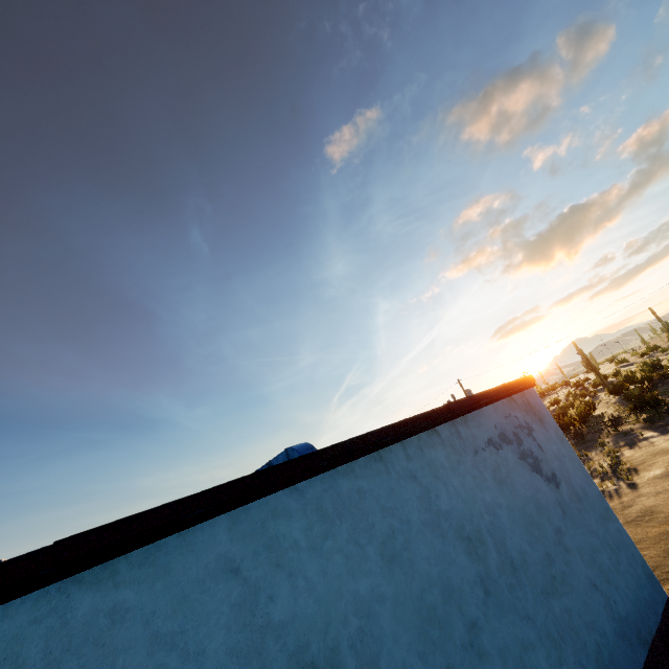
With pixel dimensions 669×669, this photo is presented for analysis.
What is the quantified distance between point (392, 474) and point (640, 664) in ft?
15.1

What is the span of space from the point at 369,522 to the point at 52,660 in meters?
2.85

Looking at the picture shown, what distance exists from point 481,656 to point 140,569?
377cm

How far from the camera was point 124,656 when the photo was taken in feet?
8.11

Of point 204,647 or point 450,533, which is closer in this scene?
point 204,647

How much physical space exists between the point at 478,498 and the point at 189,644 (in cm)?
397

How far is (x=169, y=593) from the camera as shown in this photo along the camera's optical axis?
277 cm

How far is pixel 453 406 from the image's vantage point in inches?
219

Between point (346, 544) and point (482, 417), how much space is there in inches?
137

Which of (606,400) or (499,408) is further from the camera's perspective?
(606,400)

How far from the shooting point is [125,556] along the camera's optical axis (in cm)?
276

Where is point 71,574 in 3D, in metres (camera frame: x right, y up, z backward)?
(-1.98, -1.81, -2.52)

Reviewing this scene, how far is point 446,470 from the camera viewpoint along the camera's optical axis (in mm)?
4898

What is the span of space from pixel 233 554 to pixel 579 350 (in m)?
64.2

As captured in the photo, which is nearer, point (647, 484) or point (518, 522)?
point (518, 522)

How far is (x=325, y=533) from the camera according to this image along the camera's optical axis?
11.9 feet

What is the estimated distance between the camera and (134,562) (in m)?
2.76

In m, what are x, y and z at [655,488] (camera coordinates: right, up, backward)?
(11.85, -5.68, -12.33)

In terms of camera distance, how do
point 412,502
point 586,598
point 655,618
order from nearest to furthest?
point 412,502 < point 586,598 < point 655,618

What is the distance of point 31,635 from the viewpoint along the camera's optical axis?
7.61ft

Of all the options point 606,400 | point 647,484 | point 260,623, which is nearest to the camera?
point 260,623

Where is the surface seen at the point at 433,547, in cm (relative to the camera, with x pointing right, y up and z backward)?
(123, -264, -415)

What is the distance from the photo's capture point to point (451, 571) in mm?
4098
